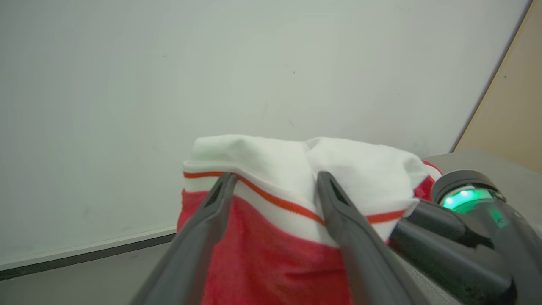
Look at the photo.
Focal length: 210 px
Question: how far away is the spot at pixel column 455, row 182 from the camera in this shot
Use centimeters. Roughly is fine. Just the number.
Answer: 16

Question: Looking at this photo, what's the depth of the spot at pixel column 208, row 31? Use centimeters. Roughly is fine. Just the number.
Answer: 50

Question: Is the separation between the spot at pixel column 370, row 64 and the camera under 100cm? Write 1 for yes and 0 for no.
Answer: 1

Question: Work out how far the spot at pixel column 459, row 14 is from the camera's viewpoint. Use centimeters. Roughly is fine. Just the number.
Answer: 86

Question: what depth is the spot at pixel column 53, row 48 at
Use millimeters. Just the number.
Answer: 392

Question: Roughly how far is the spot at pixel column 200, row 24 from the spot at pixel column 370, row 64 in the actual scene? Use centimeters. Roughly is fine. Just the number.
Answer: 62

